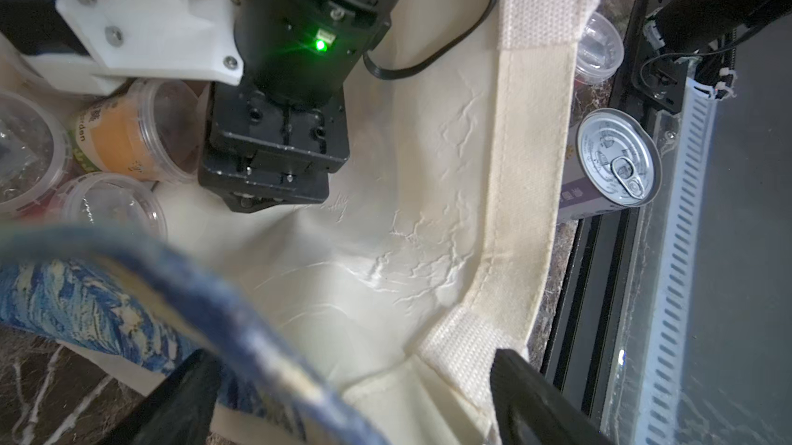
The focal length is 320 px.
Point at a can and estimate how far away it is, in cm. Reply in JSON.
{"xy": [611, 171], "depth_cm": 23.8}
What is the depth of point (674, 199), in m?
0.34
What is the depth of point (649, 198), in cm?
23.7
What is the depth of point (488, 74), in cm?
15.0
